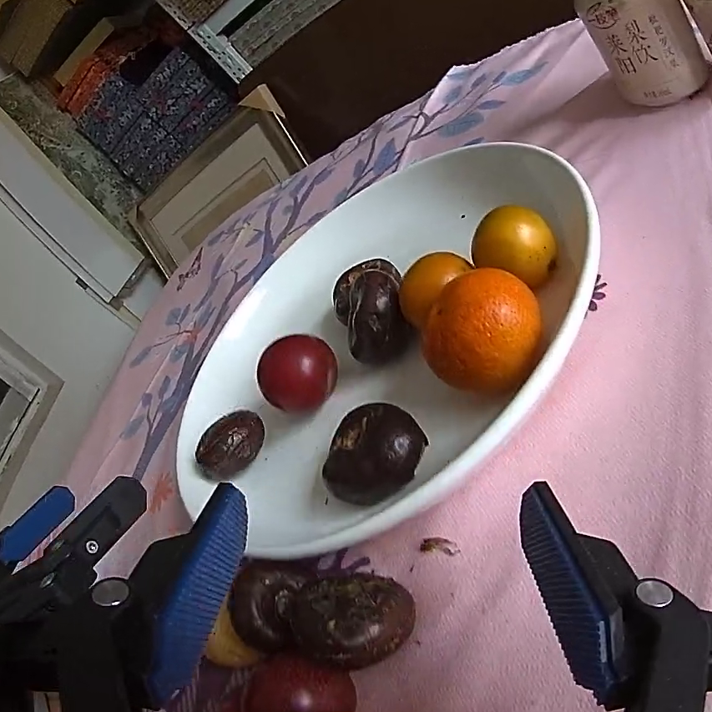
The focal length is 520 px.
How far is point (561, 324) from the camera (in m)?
0.158
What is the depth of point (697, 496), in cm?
12.8
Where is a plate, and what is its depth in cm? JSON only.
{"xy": [426, 207], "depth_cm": 31.7}
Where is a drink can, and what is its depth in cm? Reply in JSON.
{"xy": [625, 0], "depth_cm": 20.7}
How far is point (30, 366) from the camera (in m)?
1.194
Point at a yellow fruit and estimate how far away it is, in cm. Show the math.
Pixel: (514, 241)
Opposite edges: (477, 227), (556, 258)
Size in pixels = √((556 − 477)² + (258 − 227)²) = 85 px
True size ≈ 3.5 cm
Distance from the camera = focal length × true size ÷ size in pixels = 520 × 3.5 ÷ 85 = 21.4 cm
